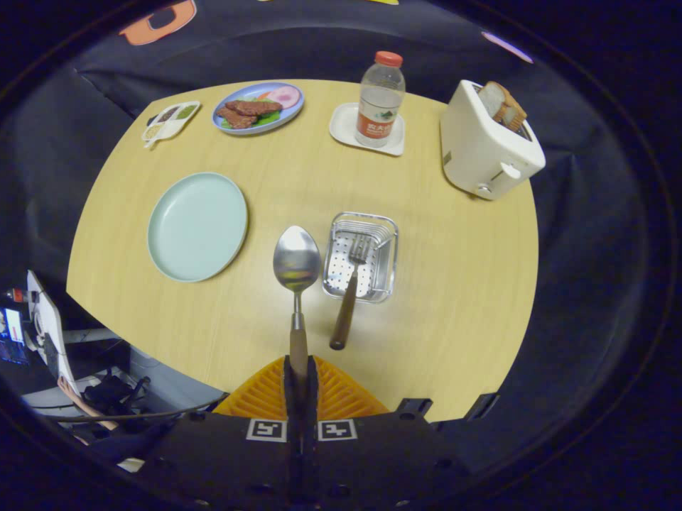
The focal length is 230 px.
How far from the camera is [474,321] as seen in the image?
12.53 inches

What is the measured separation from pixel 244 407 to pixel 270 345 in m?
0.253

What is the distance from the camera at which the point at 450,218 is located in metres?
0.352

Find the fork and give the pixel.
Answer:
(351, 287)

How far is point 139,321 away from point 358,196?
0.491 meters

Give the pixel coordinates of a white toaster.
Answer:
(486, 140)

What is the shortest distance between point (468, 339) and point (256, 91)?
732 mm

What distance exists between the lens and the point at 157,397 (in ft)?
2.825

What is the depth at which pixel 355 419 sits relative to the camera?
6.5 centimetres

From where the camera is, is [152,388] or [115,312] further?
[152,388]

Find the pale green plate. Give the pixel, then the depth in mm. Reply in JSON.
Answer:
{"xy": [197, 226], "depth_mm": 331}

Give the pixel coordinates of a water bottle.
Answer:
(381,99)

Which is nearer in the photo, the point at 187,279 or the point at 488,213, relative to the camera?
the point at 187,279

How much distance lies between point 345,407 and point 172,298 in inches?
14.63

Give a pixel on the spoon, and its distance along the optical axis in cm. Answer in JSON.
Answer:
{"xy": [296, 263], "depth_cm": 18.9}

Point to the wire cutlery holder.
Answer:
(384, 268)

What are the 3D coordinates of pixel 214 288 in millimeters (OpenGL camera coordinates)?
(-196, -60, -317)

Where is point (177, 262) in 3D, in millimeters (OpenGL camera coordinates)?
(-276, -13, -317)

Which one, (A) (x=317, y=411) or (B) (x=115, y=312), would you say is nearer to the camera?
(A) (x=317, y=411)

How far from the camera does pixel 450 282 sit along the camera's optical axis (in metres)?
0.329

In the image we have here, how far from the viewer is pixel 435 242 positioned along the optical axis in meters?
0.342

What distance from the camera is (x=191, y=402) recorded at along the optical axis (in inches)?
35.18

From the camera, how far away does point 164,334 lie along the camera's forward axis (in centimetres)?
29.7
